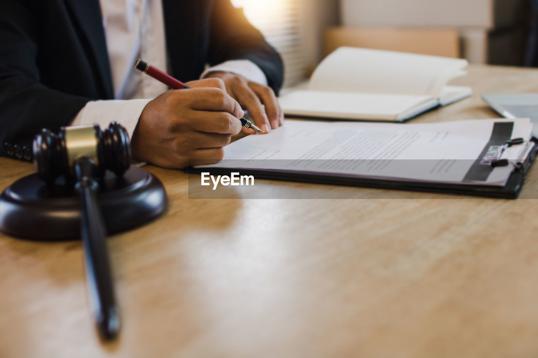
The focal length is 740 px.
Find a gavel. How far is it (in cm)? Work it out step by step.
Pixel: (86, 178)
Edges: (78, 126), (109, 338)
Apparent size = sqrt((109 - 78)^2 + (338 - 126)^2) = 214 px
Actual size ≈ 14.7 cm
Distance = focal length * actual size / apparent size = 740 * 14.7 / 214 = 50.8 cm
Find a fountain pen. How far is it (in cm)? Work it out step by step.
Pixel: (178, 85)
Edges: (136, 63), (263, 131)
Apparent size = sqrt((263 - 136)^2 + (131 - 63)^2) = 144 px
Actual size ≈ 12.5 cm
Distance = focal length * actual size / apparent size = 740 * 12.5 / 144 = 64.2 cm
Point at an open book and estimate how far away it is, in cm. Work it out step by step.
Pixel: (376, 86)
Edges: (279, 99), (465, 73)
Apparent size = sqrt((465 - 279)^2 + (99 - 73)^2) = 188 px
Actual size ≈ 22.9 cm
Distance = focal length * actual size / apparent size = 740 * 22.9 / 188 = 90.1 cm
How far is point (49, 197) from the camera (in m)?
0.50
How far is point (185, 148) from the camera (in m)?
0.63
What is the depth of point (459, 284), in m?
0.44
